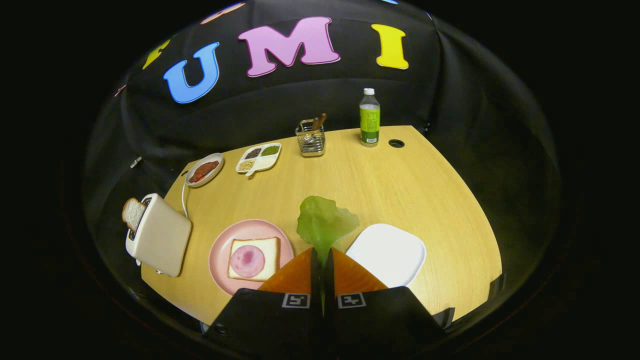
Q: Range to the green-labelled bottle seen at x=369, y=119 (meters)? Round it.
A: 0.44 meters.
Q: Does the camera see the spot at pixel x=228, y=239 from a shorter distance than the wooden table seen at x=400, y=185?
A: Yes.
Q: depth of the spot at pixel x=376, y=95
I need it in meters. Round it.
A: 0.59 meters.
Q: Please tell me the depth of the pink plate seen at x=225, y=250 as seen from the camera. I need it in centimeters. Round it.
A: 28 centimeters.
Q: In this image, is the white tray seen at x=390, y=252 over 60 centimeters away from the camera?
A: No.
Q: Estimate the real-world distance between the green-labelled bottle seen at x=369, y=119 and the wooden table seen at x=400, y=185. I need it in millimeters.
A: 240 millimeters.
